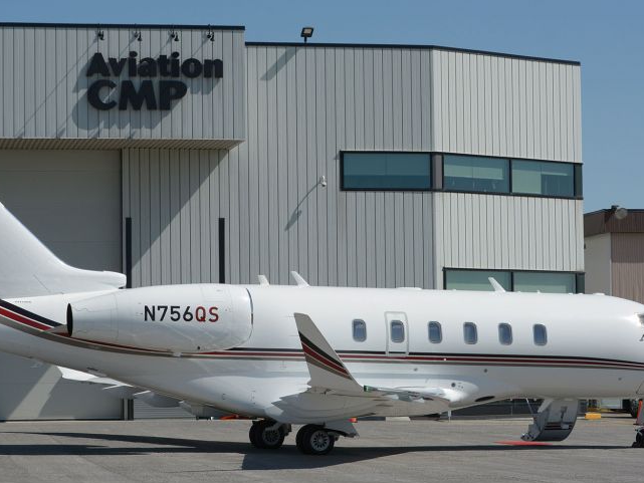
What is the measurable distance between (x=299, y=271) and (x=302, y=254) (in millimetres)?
507

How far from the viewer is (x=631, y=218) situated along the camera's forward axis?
49119mm

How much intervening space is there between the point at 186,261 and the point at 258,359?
450 inches

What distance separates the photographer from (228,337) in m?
20.8

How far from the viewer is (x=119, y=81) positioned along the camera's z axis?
30.6 meters

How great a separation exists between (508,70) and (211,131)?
1013 centimetres

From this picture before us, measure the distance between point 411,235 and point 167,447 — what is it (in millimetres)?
13111

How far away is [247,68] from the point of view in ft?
107

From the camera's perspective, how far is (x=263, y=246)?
107ft

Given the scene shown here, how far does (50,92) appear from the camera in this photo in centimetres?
3021

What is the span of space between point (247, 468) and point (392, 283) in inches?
621

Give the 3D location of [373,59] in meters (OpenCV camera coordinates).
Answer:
(1.53, -5.44, 33.59)

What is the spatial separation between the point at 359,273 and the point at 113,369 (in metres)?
13.5

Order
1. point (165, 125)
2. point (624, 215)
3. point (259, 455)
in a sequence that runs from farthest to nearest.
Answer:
point (624, 215) → point (165, 125) → point (259, 455)

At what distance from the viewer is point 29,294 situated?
20.4 meters

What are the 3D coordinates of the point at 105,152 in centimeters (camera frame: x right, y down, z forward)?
(-624, -258, 3228)

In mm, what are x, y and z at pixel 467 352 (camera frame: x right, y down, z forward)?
(2907, 2227, 22459)

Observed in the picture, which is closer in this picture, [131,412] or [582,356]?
[582,356]

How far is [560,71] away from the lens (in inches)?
1426

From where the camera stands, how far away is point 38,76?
30.2m

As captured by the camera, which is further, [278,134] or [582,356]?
[278,134]

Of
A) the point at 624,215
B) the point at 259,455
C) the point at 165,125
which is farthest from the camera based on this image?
the point at 624,215

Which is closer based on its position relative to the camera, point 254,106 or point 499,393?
point 499,393
